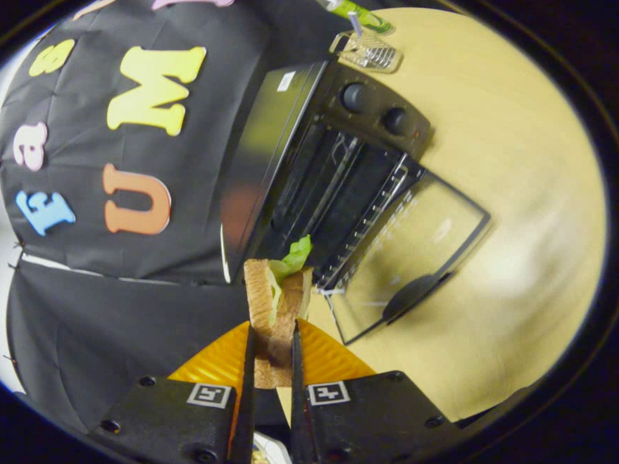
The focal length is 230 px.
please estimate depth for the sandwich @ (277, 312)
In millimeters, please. 132
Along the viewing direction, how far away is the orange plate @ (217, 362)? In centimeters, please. 8.3
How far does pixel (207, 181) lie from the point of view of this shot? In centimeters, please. 64.9
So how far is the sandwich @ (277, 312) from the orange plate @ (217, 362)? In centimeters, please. 5.5
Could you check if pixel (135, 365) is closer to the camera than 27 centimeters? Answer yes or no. No.
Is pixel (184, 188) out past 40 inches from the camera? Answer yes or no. No.
